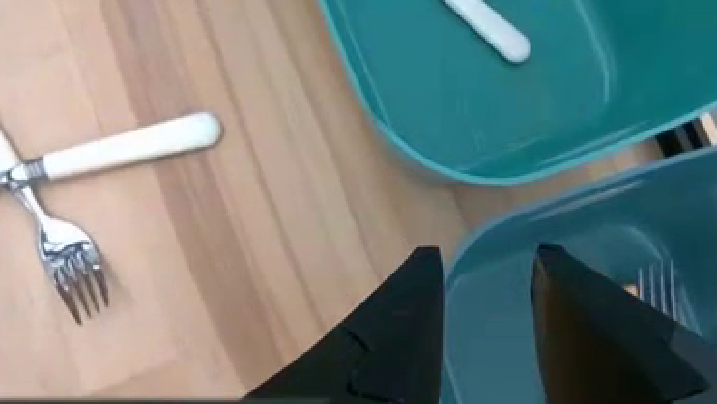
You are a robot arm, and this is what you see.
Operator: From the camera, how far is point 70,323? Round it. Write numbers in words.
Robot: thirty-three centimetres
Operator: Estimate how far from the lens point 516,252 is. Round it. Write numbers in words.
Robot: thirty-four centimetres
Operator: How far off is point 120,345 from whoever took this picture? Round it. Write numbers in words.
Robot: thirty-three centimetres
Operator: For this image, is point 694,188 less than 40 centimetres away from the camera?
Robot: yes
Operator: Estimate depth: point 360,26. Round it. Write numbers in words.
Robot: thirty-five centimetres
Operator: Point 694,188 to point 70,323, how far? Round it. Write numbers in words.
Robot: thirty-one centimetres
